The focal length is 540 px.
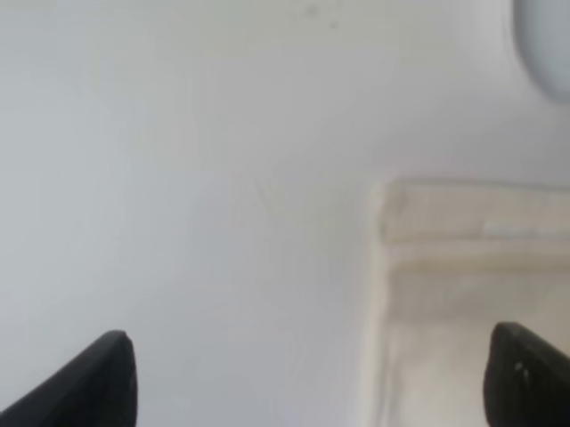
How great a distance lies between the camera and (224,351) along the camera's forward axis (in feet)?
0.731

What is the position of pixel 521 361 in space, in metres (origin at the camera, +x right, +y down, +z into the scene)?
(0.041, 0.026, 0.095)

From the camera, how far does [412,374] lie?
0.219 metres

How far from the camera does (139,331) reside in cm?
22.3

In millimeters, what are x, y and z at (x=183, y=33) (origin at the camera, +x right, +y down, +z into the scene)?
(-37, -66, 203)

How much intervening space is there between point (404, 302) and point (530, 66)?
99 millimetres

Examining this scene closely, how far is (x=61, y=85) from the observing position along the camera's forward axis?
20.9cm

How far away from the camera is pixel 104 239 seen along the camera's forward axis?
0.218m

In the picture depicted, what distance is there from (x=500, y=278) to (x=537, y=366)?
12.9 centimetres

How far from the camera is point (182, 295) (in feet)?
0.722

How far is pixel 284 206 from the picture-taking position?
212mm

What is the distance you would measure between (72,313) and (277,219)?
0.306 feet

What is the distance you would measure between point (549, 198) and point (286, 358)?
119 millimetres

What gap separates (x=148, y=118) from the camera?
0.687 ft

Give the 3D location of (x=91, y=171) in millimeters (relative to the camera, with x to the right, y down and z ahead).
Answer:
(-76, -16, 214)

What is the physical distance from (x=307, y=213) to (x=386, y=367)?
70mm

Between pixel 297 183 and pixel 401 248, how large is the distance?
48 millimetres

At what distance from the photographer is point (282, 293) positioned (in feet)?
0.713
